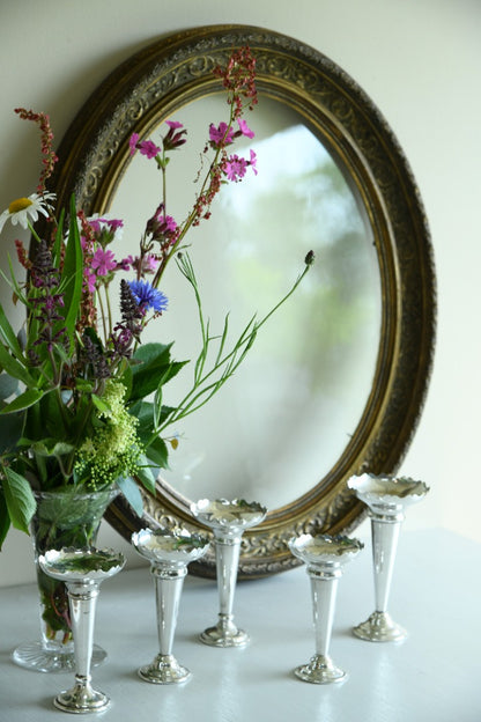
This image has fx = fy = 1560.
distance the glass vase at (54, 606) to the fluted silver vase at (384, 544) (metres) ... 0.3
